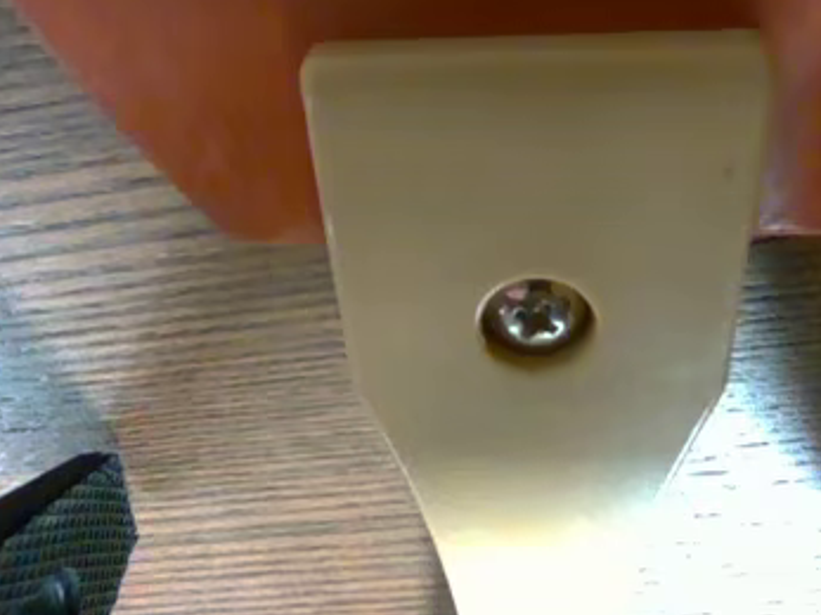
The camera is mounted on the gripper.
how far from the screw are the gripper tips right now 1.5 inches.
